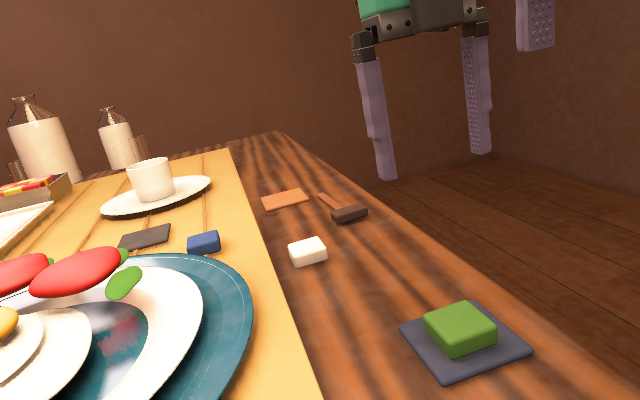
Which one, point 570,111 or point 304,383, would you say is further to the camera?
point 570,111

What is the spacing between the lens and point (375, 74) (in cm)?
33.2

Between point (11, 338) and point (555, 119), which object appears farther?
point (555, 119)

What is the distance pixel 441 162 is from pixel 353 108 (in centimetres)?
86.9

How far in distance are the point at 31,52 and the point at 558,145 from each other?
129.53 inches

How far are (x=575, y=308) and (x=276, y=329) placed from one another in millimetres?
1504

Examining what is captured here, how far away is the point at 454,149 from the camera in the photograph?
3411 millimetres

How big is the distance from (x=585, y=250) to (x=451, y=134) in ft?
5.315

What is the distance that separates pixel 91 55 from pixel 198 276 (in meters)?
2.488

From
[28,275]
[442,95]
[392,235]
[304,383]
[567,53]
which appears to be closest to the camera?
[304,383]

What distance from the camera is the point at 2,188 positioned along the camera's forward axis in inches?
53.17

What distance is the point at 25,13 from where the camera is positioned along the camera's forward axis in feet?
8.017

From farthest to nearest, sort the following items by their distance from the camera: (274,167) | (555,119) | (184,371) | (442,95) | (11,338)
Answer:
(442,95) > (555,119) > (274,167) > (11,338) > (184,371)

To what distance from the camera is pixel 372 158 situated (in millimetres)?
3248

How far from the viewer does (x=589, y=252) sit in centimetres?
191.6

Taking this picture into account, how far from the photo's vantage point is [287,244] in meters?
0.761

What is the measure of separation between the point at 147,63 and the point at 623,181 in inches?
113.76

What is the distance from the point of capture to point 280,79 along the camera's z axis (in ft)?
9.553

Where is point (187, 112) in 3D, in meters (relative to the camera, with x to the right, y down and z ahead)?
(-0.871, -0.575, 2.815)

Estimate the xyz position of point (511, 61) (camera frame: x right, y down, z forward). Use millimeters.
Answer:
(1342, -970, 3002)

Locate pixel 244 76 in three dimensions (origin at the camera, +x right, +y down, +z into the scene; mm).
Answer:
(-502, -821, 2846)

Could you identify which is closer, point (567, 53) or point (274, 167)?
point (274, 167)

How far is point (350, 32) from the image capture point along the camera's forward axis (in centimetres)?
294.7
